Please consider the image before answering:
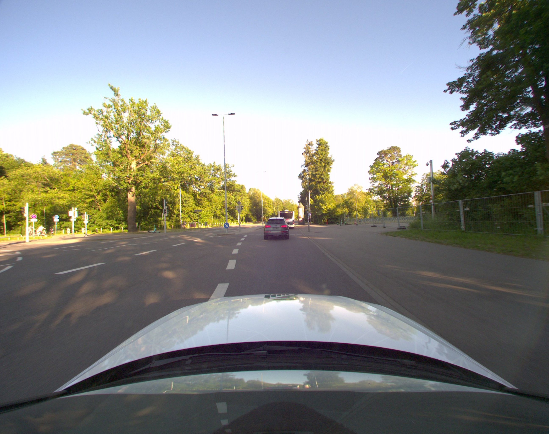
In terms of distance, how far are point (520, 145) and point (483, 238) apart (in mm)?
5778

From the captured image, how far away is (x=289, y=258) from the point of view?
302 inches

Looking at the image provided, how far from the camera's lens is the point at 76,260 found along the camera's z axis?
25.3 ft

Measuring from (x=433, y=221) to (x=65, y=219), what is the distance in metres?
59.3

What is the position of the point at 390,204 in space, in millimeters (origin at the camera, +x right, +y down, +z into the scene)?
(32075, -3290, 59014)

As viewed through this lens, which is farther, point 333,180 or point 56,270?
point 333,180

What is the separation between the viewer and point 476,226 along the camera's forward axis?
11.3 meters

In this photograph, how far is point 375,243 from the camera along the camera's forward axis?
10076 millimetres

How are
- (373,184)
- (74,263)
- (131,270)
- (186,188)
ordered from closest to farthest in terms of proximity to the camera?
(131,270) < (74,263) < (186,188) < (373,184)

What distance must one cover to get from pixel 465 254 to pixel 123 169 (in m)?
31.9

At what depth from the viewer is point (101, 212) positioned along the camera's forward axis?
3980 cm

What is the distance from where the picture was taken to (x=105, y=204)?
38.0m

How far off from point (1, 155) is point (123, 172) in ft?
149

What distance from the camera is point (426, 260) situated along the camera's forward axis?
240 inches

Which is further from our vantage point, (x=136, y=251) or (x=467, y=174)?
(x=467, y=174)

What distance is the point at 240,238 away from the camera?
626 inches

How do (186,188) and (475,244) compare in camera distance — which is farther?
(186,188)

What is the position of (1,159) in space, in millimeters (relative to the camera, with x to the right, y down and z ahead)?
(-59027, -11820, 43752)

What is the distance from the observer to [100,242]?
47.5 feet

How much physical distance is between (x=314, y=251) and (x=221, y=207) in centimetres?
6140

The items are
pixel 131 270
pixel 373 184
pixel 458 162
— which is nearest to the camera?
pixel 131 270

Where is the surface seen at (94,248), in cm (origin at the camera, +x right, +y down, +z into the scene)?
(-1023, 178, 1143)

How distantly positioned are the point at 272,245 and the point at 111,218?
4049cm
